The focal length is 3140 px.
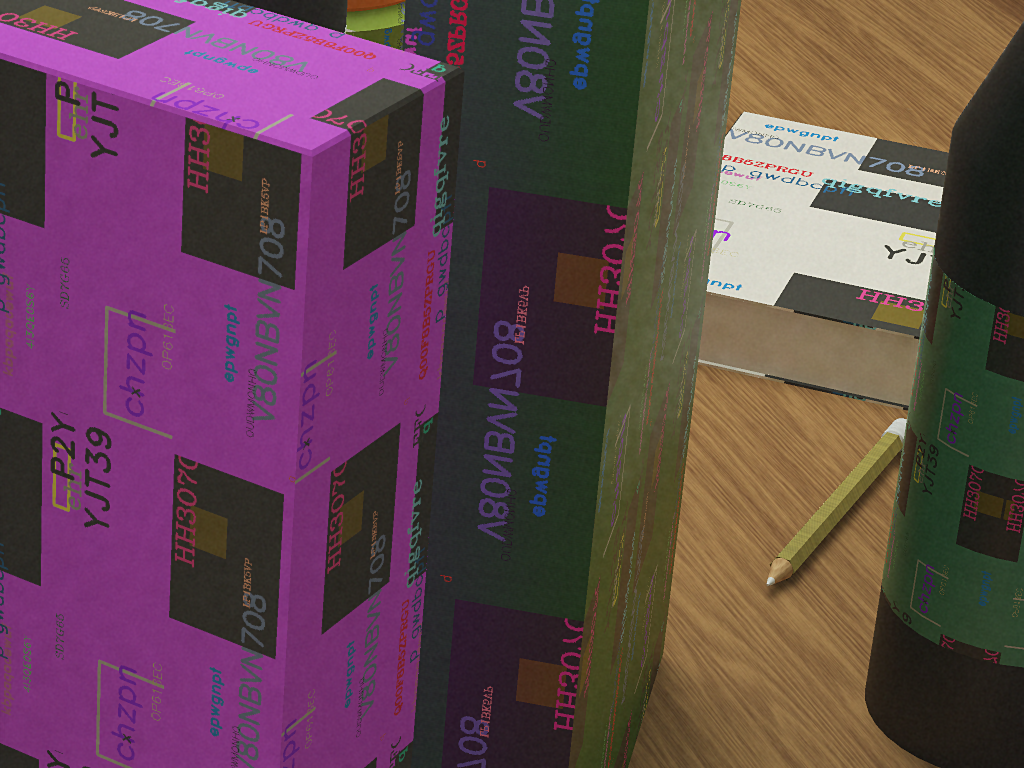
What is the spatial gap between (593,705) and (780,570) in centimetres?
23.1

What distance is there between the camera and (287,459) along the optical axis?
57.5 cm

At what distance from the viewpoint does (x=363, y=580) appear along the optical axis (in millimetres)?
613

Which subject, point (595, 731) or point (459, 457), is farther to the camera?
point (595, 731)

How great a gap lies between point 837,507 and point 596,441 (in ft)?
1.133

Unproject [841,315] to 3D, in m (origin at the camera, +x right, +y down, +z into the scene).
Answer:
(0.118, -0.025, 1.123)

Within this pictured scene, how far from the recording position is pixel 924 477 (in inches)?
35.39

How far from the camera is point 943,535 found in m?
0.897

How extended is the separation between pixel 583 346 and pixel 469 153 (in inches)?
2.02

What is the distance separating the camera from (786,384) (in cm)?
113.7

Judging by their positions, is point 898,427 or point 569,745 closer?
point 569,745

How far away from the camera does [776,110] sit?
1367 millimetres

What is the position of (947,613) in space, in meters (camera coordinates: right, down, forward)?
(0.126, 0.066, 0.905)

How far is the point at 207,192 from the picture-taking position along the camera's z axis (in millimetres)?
561

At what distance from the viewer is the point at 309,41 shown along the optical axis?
591mm

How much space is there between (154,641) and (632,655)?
27.9 centimetres

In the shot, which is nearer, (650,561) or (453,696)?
(453,696)
